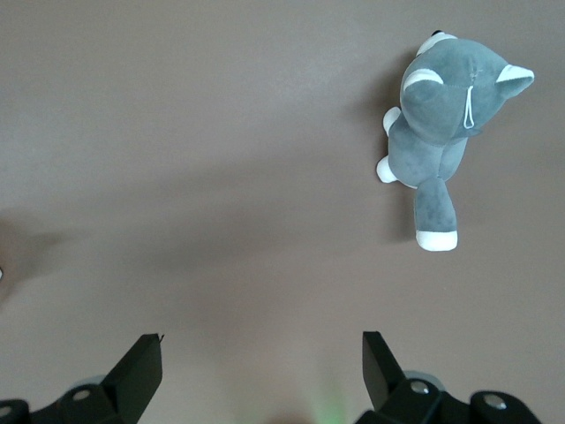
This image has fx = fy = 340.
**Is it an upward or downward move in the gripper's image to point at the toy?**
Up.

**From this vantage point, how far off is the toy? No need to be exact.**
36 centimeters.

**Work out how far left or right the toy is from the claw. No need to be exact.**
Right 20 centimeters.

